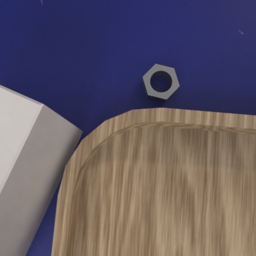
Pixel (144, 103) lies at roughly 17.6 centimeters from the camera.
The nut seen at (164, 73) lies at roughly 17.2 centimeters from the camera.
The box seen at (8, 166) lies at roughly 8.7 centimeters from the camera.
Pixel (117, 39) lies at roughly 18.0 centimeters from the camera.
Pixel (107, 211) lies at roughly 16.5 centimeters from the camera.
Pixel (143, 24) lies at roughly 18.1 centimeters from the camera.
